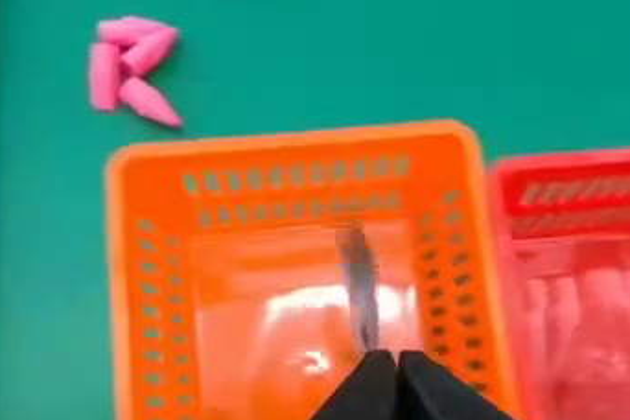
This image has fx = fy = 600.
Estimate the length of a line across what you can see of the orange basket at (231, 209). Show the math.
Real span ≈ 11.4 cm
Edge pixels: (113, 326), (497, 296)
Span in the image = √((497 − 113)² + (326 − 296)²) = 385 px
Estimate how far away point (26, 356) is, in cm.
22.4
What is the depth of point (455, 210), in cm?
19.8
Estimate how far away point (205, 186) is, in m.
0.200
